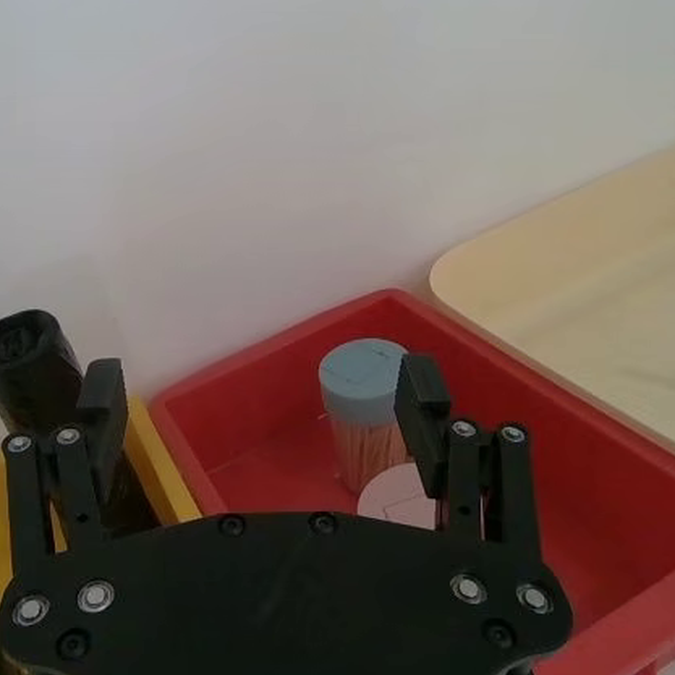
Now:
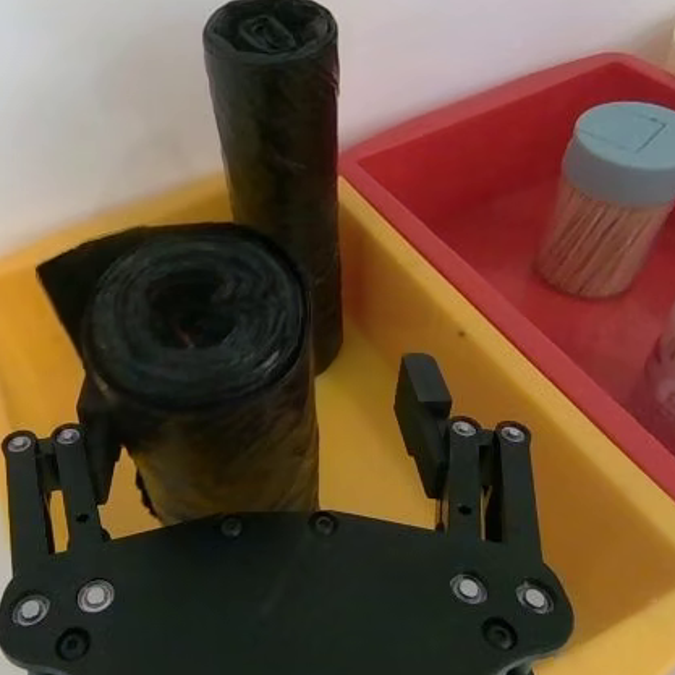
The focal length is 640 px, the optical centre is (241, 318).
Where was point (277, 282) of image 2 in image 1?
out of view
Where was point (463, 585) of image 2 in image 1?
on the gripper
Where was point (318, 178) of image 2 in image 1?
hidden
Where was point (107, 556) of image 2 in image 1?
on the gripper
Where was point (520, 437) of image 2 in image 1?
on the gripper
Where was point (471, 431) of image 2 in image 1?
on the gripper
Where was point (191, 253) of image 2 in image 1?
out of view
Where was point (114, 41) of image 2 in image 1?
out of view
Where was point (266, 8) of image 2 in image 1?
[21, 324]
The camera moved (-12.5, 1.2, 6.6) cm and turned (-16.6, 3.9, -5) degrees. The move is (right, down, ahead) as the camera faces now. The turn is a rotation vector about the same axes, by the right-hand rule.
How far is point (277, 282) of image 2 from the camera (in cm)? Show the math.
Match in image 1: out of view, so can't triangulate
Depth by eye ≈ 12.2 cm
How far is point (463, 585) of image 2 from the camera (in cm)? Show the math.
Match in image 1: it moves with the camera, so can't triangulate
Depth by eye ≈ 10.5 cm
